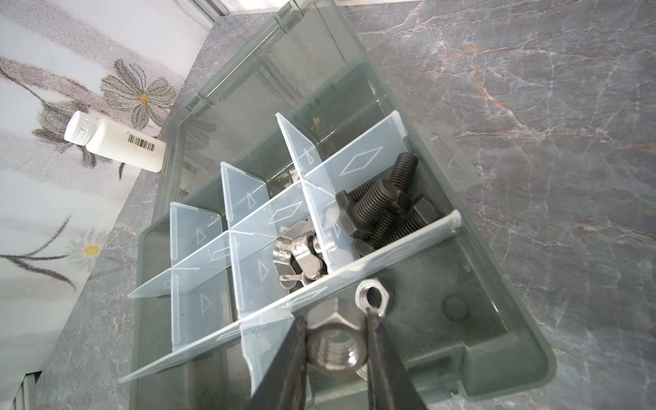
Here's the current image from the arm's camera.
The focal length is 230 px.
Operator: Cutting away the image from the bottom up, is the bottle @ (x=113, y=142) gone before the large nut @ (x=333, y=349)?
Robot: No.
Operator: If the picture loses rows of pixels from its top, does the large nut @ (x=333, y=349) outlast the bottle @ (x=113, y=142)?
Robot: Yes.
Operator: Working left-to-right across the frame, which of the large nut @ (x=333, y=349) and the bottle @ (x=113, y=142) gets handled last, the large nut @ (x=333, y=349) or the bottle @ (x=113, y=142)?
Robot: The large nut.
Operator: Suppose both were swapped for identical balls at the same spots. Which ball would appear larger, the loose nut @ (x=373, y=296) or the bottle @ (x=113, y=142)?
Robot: The loose nut.
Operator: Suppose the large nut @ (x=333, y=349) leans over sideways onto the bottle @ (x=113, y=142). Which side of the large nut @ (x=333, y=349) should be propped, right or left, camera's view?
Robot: Left.
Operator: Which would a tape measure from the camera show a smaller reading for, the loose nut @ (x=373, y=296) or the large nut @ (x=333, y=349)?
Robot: The large nut.
